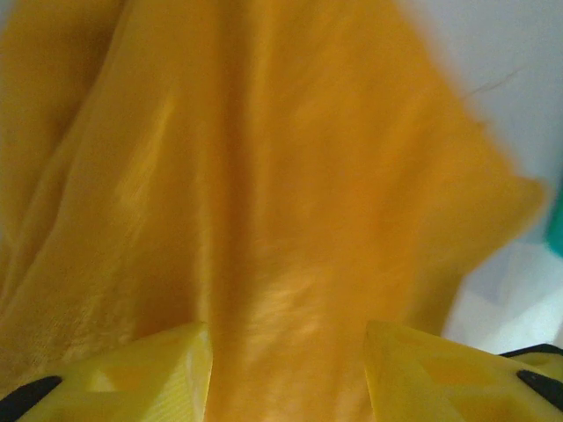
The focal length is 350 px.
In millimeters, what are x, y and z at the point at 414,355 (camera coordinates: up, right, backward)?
(-30, 27, -70)

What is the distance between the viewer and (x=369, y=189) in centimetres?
16.7

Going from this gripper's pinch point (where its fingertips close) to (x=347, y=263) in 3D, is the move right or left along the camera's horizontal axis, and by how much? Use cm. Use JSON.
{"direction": "right", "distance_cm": 3.0}

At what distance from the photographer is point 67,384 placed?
0.06m

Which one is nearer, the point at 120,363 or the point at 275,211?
the point at 120,363

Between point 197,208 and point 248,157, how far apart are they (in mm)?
25

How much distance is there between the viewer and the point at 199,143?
10.8cm

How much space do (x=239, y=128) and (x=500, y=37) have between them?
0.17 metres

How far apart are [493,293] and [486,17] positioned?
0.840 feet

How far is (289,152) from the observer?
0.13m

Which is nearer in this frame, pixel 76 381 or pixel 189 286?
pixel 76 381

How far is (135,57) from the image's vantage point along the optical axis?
9.2 cm

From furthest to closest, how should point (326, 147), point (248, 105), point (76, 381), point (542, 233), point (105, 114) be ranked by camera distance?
point (542, 233), point (326, 147), point (248, 105), point (105, 114), point (76, 381)

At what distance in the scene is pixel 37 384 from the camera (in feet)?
0.20

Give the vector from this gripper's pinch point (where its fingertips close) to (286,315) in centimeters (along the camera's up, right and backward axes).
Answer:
(-1.2, 0.0, -6.0)

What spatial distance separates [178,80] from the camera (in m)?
0.10

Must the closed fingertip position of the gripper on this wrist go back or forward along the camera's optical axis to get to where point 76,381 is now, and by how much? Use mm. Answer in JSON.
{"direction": "back", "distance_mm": 31}

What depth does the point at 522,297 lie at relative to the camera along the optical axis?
15.48 inches

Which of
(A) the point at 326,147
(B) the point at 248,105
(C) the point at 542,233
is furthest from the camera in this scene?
(C) the point at 542,233

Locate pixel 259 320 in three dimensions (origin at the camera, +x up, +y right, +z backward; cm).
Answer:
(-4.6, -0.9, -14.4)

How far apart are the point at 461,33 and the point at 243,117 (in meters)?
0.13

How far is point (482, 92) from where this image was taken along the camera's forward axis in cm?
20.1

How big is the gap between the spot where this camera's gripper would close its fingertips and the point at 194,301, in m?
0.04

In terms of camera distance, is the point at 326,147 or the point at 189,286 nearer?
the point at 189,286

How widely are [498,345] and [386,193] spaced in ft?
1.14

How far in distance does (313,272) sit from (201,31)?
10.5 centimetres

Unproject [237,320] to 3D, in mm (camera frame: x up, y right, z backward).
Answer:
(-44, -18, -138)
